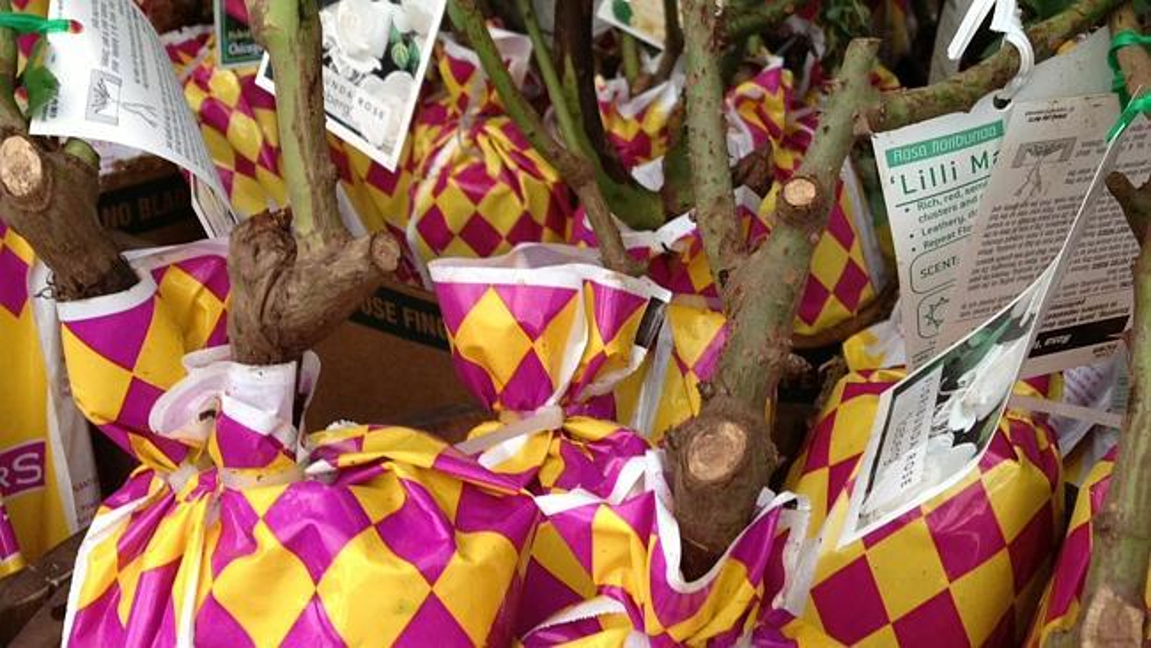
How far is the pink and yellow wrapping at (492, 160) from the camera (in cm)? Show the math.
Edges: (496, 32), (496, 255)
Real size: about 20.8 cm
Size in the image = 255 - 32 = 223 px
Focal length: about 1170 px
Distance = focal length * real size / size in the image = 1170 * 20.8 / 223 = 109.1 cm
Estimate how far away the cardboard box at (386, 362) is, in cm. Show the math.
Edges: (307, 413), (486, 413)
Real size: about 15.3 cm
Size in the image = 486 - 307 = 179 px
Distance = focal length * real size / size in the image = 1170 * 15.3 / 179 = 100.0 cm
